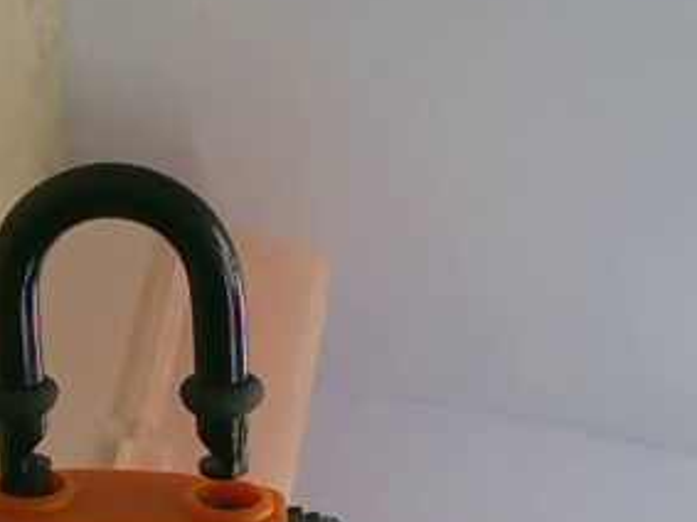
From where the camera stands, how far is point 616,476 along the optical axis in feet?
3.381

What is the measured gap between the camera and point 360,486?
96.9 centimetres

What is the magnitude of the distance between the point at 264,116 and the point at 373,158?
86mm

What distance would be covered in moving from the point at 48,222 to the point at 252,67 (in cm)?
63.0

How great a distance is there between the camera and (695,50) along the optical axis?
70.5cm

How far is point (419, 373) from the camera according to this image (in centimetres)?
100.0

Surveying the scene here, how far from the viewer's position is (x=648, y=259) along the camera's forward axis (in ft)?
2.801

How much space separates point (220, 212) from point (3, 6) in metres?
0.320

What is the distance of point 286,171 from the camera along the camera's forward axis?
32.00 inches

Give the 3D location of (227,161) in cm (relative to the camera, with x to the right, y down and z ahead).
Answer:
(-9.4, -7.5, 81.1)

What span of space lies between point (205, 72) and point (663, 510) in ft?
1.966

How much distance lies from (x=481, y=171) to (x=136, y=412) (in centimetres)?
30.8

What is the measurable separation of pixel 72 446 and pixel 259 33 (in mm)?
299

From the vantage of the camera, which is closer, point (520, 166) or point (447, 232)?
point (520, 166)

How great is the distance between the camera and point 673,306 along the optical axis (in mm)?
896

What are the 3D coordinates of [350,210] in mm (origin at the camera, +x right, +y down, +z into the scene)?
(-1, -38, 842)

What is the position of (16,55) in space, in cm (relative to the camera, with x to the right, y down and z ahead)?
(-19.3, -11.9, 60.3)

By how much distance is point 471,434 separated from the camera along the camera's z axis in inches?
40.45

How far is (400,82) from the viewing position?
0.741 m
